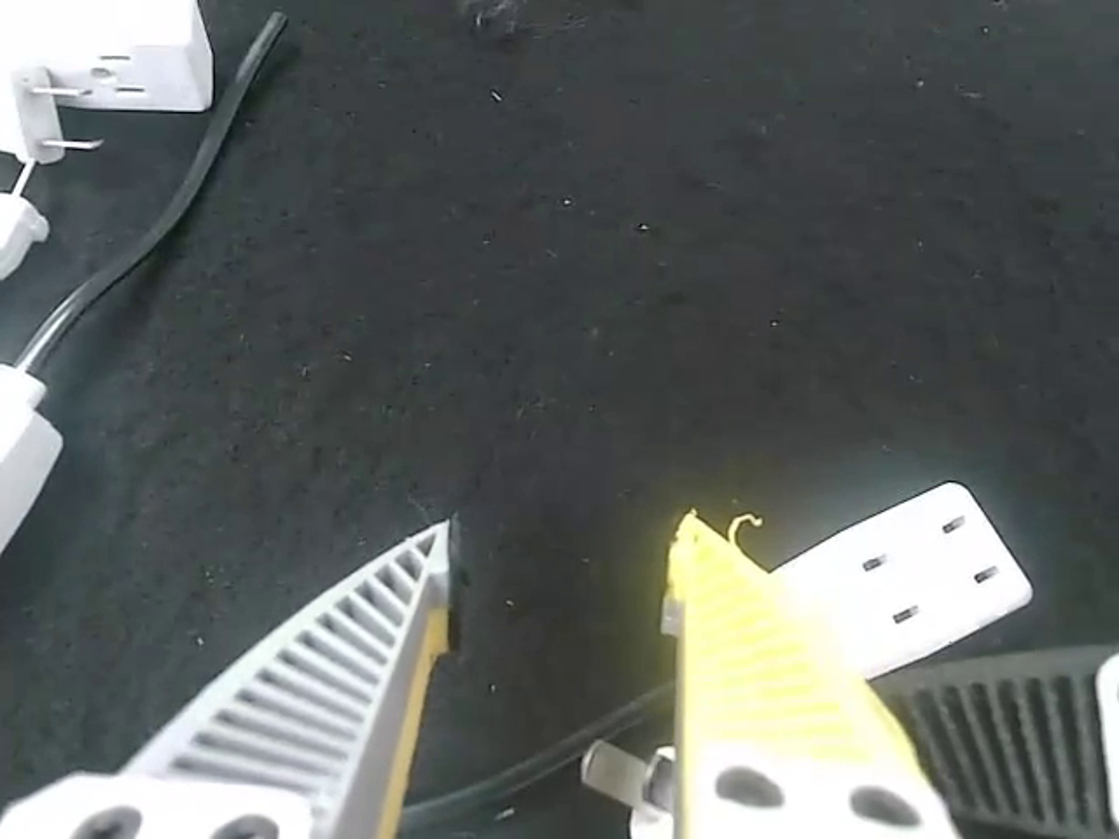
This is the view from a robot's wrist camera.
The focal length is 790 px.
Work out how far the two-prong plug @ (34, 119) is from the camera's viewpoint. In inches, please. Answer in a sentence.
From where the picture was taken, the two-prong plug @ (34, 119) is about 7.9 in away.
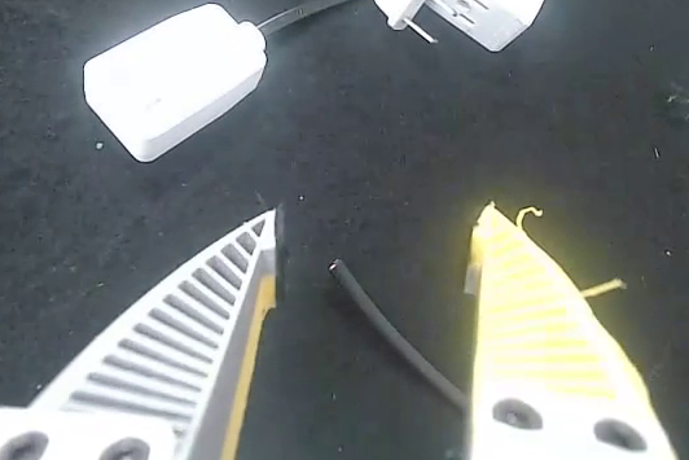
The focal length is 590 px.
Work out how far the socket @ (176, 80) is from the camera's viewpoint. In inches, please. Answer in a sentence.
From where the picture was taken, the socket @ (176, 80) is about 6.8 in away.
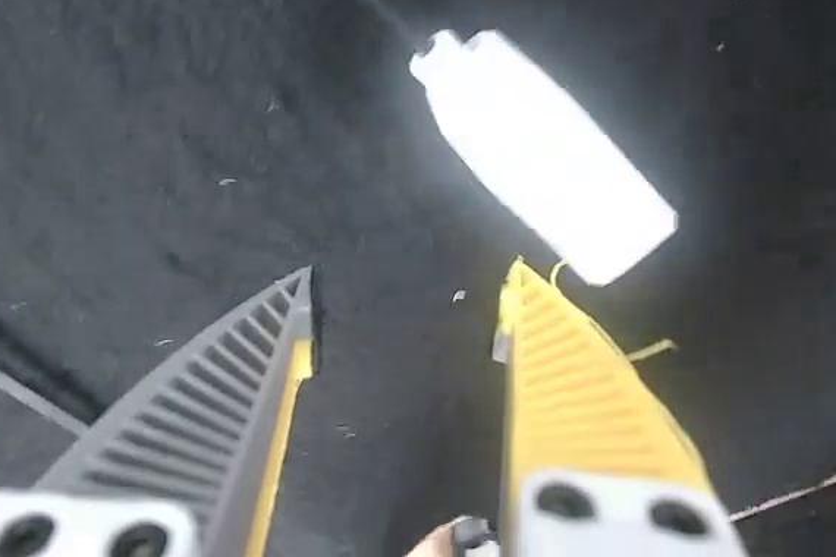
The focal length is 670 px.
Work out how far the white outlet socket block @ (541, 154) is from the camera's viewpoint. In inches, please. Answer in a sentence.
From where the picture was taken, the white outlet socket block @ (541, 154) is about 5.9 in away.
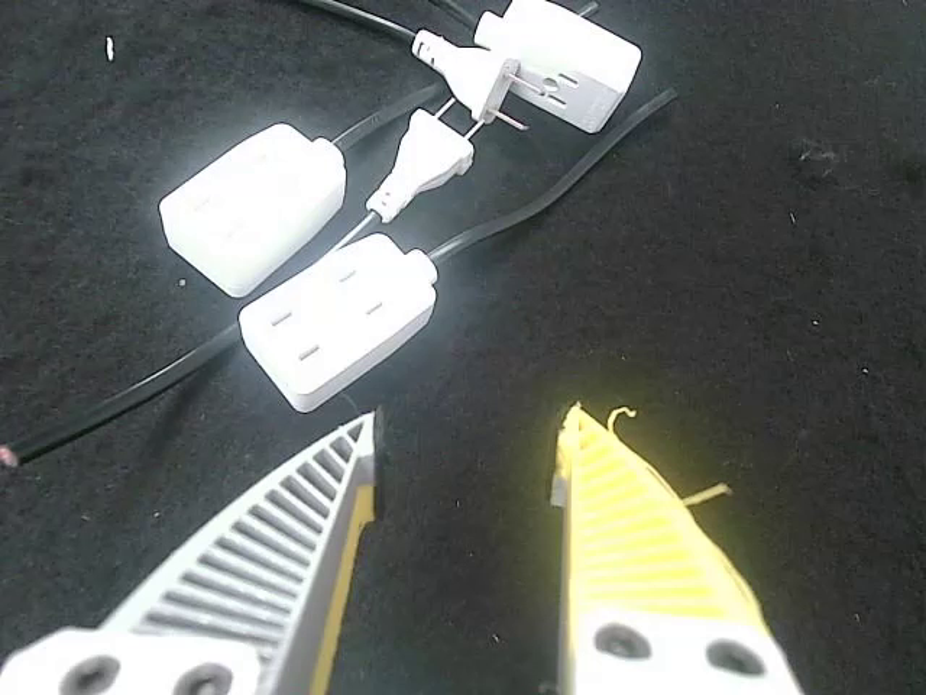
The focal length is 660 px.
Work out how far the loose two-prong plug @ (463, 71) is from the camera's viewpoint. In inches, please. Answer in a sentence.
From where the picture was taken, the loose two-prong plug @ (463, 71) is about 8.9 in away.
